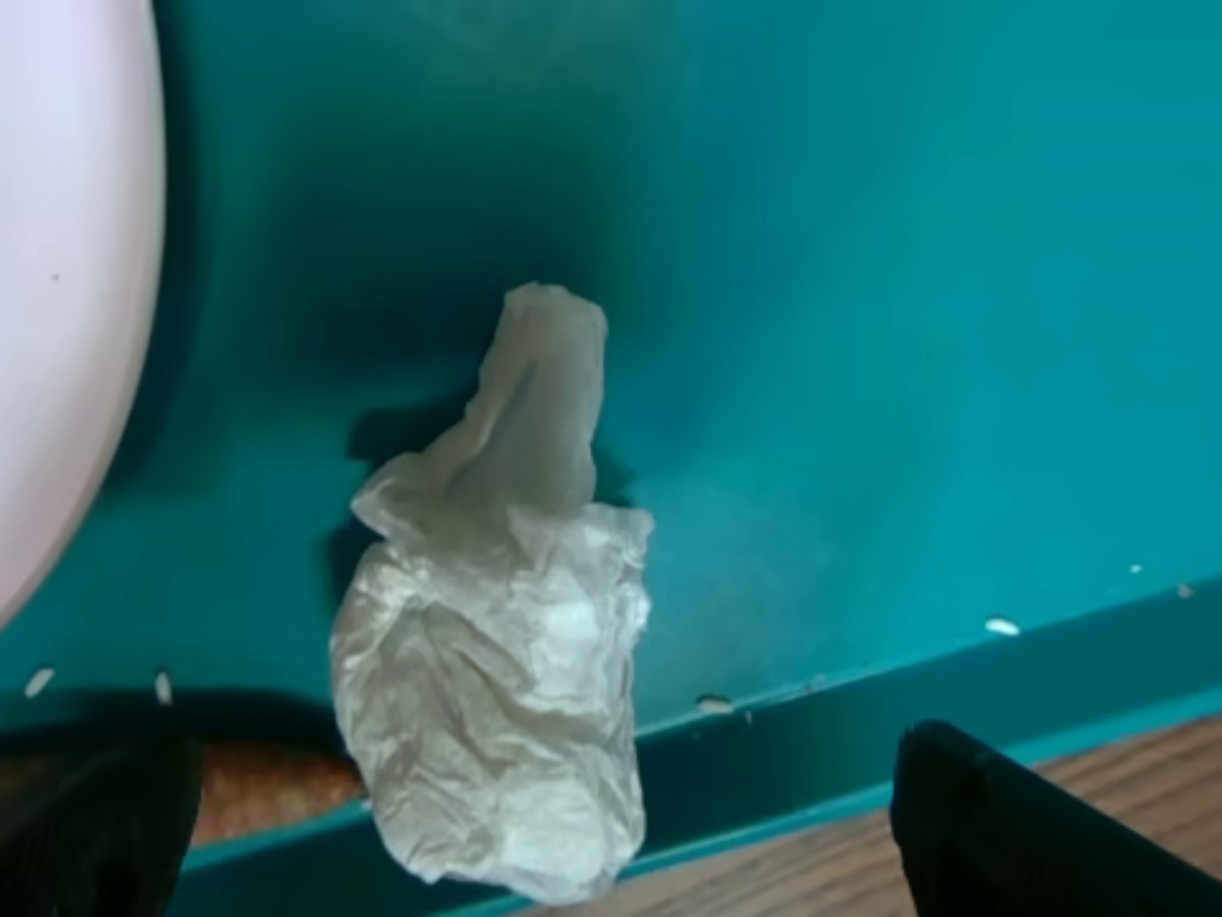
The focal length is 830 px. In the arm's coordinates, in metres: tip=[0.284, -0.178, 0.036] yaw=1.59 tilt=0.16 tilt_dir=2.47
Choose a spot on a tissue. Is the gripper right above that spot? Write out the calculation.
Tissue: pixel (492, 612)
Spot straight below the gripper: (528, 660)
Offset right in the image ≈ -0.005 m
Offset up in the image ≈ 0.007 m
Image right, in the arm's axes = (cos(yaw), sin(yaw)) = (cos(1.59), sin(1.59)) = (-0.019, 1.000)
Image up, in the arm's axes = (-sin(yaw), cos(yaw)) = (-1.000, -0.019)
Move = offset right · image right + offset up · image up = -0.005 · (-0.019, 1.000) + 0.007 · (-1.000, -0.019) = (-0.007, -0.005) m
Target = tip + move = (0.284, -0.178) + (-0.007, -0.005) = (0.277, -0.183) m
Length of the move = √((-0.007)² + (-0.005)²) = 0.009 m
Lined up (within 0.02 m)? 0.009 < 0.02, so yes
